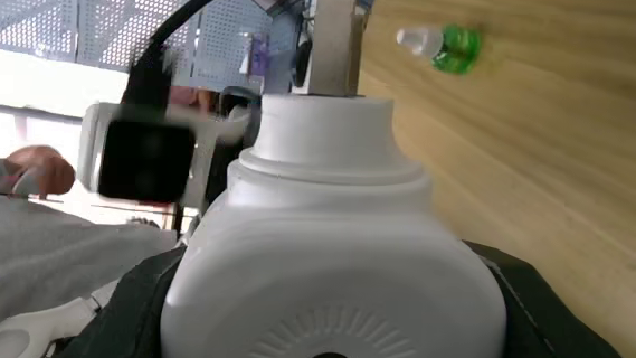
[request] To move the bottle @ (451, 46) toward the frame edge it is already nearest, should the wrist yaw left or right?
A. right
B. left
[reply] B. left
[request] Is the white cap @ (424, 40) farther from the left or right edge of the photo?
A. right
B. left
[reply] B. left
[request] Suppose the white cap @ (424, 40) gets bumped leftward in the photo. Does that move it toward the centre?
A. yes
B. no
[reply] A. yes
